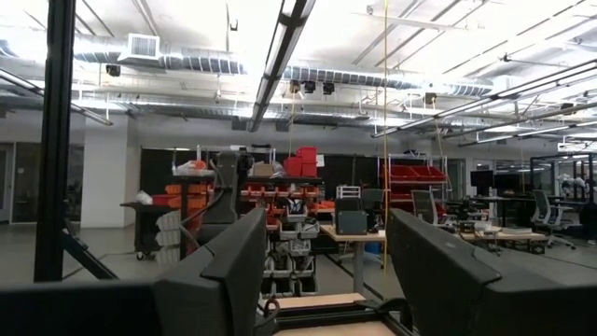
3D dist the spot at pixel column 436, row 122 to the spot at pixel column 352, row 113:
5.1ft
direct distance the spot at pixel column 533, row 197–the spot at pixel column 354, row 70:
13.2ft
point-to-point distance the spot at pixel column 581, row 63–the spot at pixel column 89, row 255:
19.0ft
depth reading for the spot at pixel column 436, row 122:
17.7ft
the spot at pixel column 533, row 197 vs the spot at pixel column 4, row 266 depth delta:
6.4ft
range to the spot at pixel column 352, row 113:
17.1ft
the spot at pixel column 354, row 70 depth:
13.6ft
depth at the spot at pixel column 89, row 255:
2.0ft
